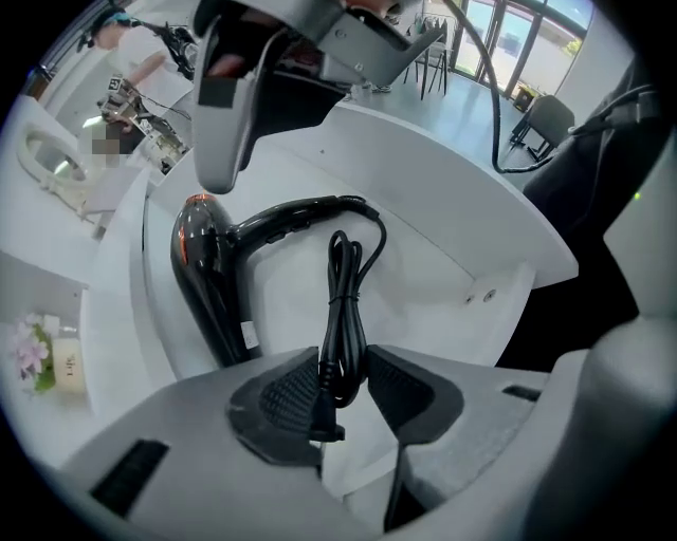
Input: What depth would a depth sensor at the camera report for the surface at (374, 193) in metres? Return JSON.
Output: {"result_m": 0.199}
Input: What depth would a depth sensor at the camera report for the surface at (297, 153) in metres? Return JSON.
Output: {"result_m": 0.250}
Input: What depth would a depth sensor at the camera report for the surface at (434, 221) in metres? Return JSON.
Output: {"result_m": 0.161}
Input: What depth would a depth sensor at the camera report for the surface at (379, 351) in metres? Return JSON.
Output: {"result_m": 0.099}
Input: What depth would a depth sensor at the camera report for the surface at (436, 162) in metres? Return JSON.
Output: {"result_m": 0.111}
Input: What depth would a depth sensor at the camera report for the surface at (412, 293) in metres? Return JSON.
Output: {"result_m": 0.171}
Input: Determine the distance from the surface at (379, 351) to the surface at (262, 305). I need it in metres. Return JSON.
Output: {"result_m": 0.151}
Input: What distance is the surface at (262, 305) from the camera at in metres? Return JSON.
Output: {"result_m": 0.186}
